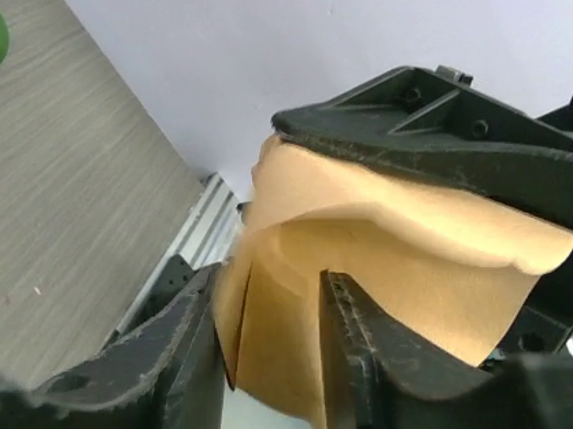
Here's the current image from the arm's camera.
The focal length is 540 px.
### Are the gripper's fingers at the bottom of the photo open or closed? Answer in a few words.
Partly open, with a gap between them.

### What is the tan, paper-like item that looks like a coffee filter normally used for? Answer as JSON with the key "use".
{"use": "holding ground coffee while brewed coffee drips through"}

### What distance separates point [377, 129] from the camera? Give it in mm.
175 mm

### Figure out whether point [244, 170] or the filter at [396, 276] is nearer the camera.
the filter at [396, 276]

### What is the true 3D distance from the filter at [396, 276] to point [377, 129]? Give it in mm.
52 mm

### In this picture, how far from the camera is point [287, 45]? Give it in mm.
765 mm

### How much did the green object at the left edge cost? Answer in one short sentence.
I can't tell its price from the photo.

